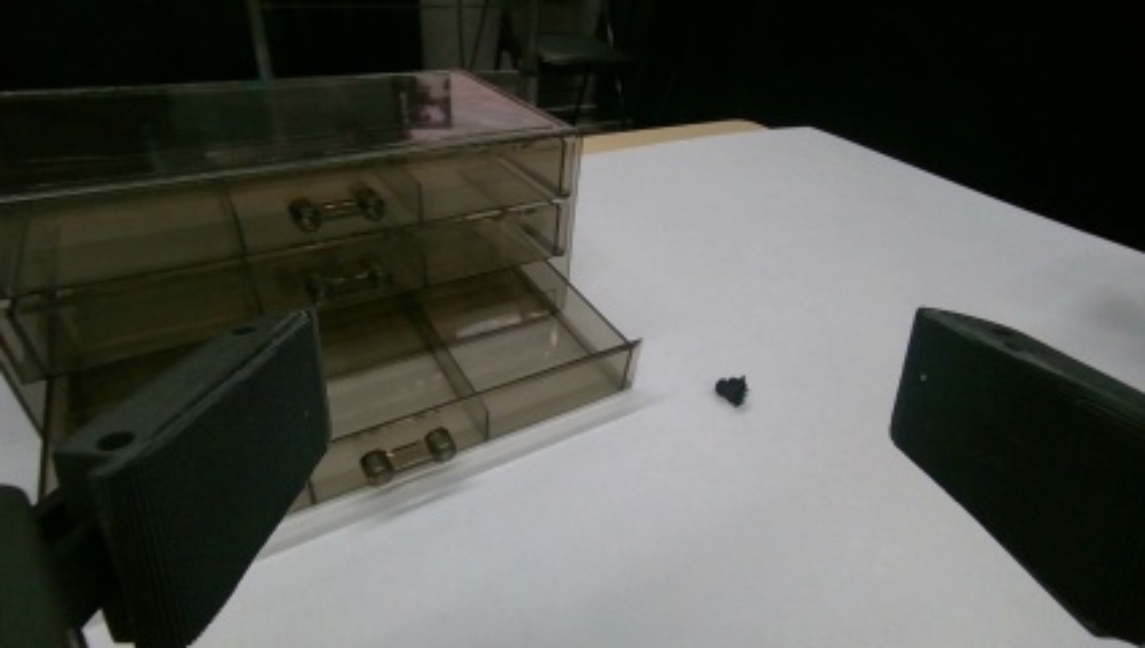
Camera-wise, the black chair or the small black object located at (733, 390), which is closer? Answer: small black object
